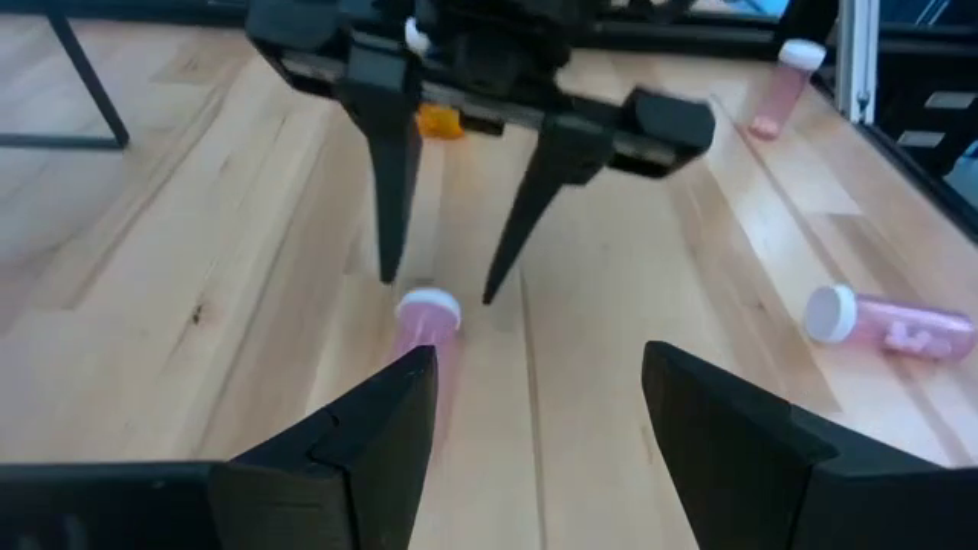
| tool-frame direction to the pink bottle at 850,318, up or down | down |
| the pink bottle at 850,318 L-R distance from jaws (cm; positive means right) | +14.7 |
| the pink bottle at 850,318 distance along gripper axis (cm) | 10.2 |
